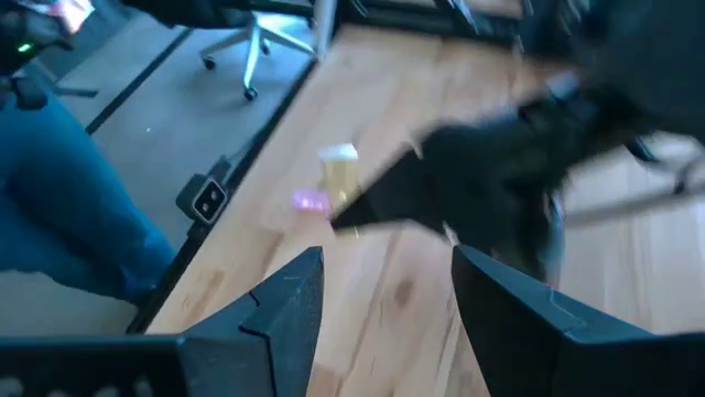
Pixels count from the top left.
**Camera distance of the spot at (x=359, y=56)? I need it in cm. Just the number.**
59.9

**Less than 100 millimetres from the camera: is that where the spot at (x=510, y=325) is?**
Yes.

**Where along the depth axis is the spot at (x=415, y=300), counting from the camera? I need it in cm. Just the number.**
37.8

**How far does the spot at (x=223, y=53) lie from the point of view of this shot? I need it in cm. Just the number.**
194.6

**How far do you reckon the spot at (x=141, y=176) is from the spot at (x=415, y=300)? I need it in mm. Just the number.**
1543

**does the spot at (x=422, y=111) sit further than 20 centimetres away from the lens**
Yes.

